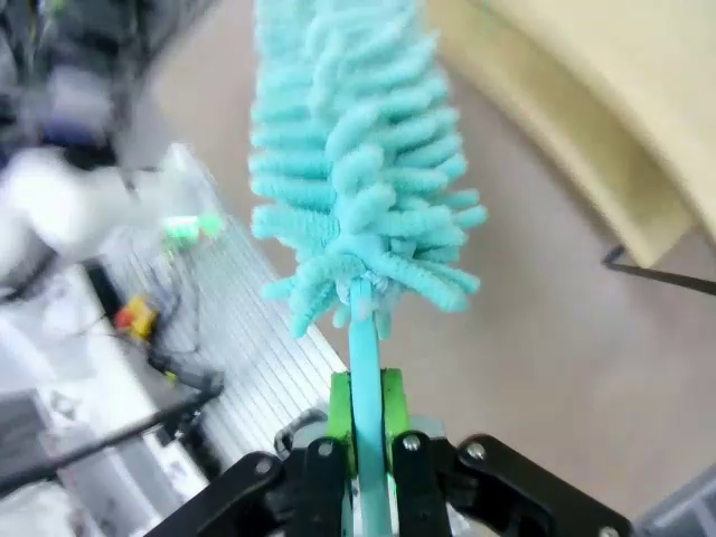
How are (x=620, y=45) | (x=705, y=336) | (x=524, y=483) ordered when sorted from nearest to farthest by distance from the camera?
(x=524, y=483), (x=620, y=45), (x=705, y=336)

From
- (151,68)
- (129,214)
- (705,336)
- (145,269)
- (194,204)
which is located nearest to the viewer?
(705,336)

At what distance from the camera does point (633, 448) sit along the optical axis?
450 millimetres

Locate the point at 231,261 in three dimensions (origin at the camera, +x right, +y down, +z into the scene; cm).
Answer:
(-27.0, -3.1, 82.7)

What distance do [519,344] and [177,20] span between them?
2.22 meters

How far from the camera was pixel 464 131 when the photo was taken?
1.667ft

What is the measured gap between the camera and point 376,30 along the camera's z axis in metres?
0.11

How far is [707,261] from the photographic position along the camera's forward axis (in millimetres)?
398

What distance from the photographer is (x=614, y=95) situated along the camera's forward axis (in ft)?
0.52

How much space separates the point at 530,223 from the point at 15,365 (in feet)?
3.14

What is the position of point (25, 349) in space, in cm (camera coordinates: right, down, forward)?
(-72.7, 16.1, 65.5)

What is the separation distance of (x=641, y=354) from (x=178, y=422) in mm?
920

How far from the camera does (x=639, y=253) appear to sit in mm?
306

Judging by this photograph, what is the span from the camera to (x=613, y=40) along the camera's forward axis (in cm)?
15.2

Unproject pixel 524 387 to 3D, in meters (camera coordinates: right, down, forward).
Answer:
(0.227, 0.153, 0.507)

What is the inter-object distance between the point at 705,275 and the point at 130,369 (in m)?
1.13

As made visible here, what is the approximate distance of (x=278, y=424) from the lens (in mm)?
818

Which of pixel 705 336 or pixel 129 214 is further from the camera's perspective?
pixel 129 214

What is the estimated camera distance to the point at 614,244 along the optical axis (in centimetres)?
45.0

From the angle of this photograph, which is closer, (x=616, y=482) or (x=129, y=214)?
(x=616, y=482)

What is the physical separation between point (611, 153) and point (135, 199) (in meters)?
0.74

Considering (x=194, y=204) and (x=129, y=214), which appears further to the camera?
(x=194, y=204)

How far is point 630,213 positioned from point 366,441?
0.33 m
